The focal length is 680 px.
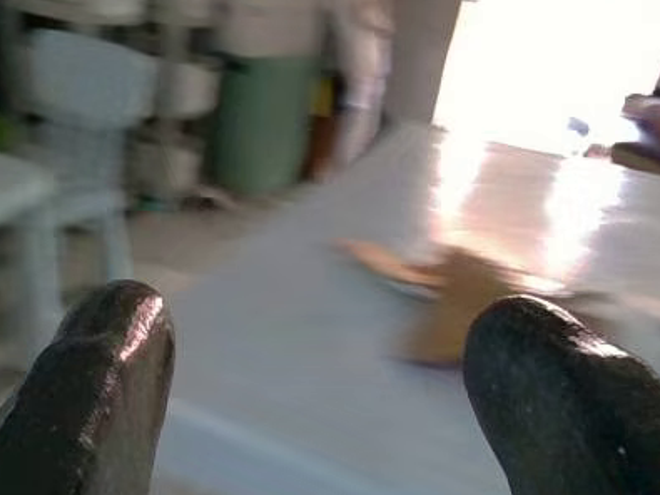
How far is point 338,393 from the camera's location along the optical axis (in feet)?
1.10

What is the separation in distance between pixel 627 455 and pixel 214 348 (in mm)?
293

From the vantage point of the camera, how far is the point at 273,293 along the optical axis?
41.2 centimetres

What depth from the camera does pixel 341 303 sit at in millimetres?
417

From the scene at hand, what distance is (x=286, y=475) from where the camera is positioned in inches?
11.33

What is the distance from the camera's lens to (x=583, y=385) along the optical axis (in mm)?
78

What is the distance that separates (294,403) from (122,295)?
234 millimetres

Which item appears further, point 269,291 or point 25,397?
point 269,291

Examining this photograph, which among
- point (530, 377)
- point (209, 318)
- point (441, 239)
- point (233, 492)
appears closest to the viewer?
point (530, 377)

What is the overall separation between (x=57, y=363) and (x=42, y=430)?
0.042 ft

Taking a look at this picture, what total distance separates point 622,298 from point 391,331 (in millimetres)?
210

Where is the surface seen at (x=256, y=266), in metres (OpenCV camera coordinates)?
(-0.049, 0.012, 0.440)

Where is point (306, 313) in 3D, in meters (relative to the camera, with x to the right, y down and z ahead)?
(-0.014, 0.039, 0.397)

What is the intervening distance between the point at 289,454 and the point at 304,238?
0.746ft

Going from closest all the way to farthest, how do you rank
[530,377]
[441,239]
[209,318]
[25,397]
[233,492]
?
[25,397] < [530,377] < [233,492] < [209,318] < [441,239]

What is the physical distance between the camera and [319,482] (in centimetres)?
28.3

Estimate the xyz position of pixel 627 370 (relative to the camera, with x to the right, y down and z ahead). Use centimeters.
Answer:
(3.3, 1.4, 7.9)

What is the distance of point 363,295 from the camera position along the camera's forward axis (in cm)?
43.1

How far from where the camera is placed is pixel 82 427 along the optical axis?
0.06 m

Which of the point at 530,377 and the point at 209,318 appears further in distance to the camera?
the point at 209,318

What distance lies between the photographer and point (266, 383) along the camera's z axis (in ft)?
1.08

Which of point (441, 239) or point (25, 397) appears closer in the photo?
point (25, 397)
